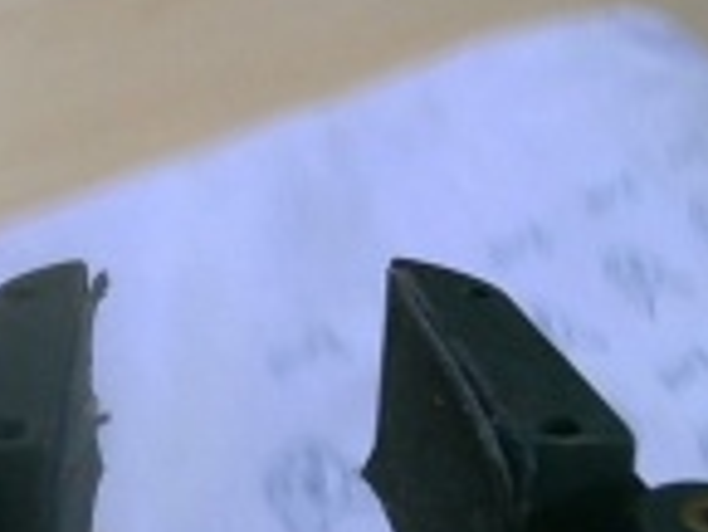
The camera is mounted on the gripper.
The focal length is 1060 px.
Check whether the spot at pixel <612, 270> lies at a greater depth than the spot at pixel <158, 441>.
=> yes
How much distance separates the camera from the spot at pixel <231, 295>?
=> ~297 millimeters
Work out how far the spot at pixel <598, 451> is from the camera's viewpoint.
=> ~78 millimeters
What's the distance between the spot at pixel <158, 441> and the spot at pixel <231, 295>?
=> ~57 millimeters
